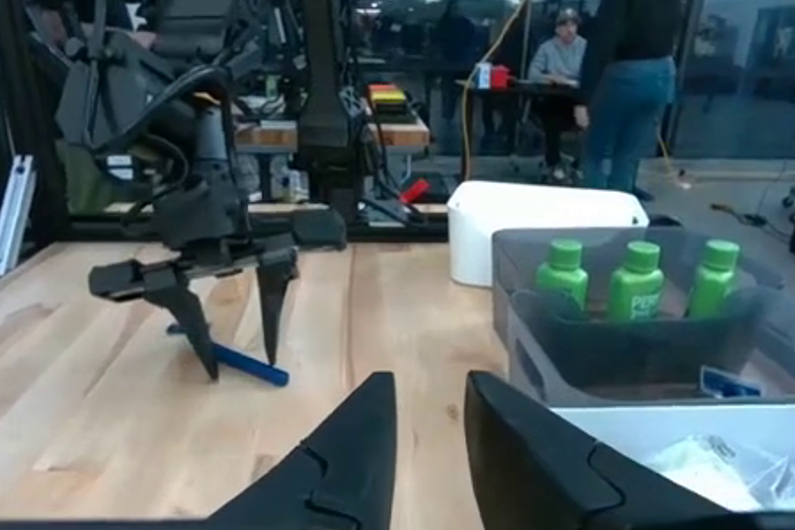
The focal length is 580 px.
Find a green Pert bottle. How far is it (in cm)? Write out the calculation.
Location: (560, 275)
Edge pixels: (537, 274), (586, 274)
Size in pixels = 586 - 537 = 49 px
Real size ≈ 3.5 cm
Depth = focal length · real size / size in pixels = 580 · 3.5 / 49 = 41.4 cm
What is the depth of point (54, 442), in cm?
36.2
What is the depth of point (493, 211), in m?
0.59
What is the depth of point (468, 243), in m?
0.59
